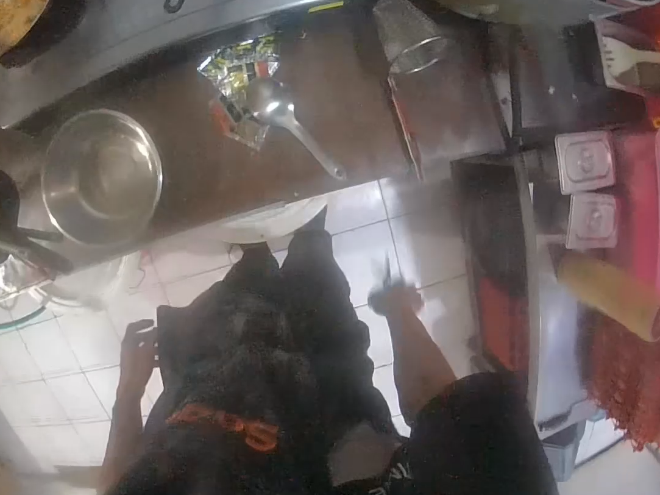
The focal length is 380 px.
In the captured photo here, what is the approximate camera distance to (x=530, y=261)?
0.79m

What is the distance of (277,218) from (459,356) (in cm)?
99.1

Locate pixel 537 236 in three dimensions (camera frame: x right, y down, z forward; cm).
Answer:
(46.9, -2.8, 75.3)

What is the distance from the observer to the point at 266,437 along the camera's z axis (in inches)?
8.37

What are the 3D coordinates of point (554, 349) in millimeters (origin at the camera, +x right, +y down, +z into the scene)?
(589, 250, 818)

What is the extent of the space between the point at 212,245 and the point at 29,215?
29.57 inches

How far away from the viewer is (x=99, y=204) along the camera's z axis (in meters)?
0.62

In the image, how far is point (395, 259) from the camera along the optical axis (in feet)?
4.58

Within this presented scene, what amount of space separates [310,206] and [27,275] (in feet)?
2.32

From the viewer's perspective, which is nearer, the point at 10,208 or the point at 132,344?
the point at 132,344

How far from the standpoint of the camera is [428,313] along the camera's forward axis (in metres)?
1.48

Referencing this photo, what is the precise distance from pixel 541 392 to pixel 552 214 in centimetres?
47.6

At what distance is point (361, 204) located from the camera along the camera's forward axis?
1349 millimetres

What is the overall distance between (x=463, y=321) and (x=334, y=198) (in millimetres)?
691

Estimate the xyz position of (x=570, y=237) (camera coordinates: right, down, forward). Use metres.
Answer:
(0.493, -0.025, 0.650)

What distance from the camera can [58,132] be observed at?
0.52 m

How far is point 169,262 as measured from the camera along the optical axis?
1314 millimetres

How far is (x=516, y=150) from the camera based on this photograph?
0.70m

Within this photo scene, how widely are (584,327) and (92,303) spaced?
4.438ft
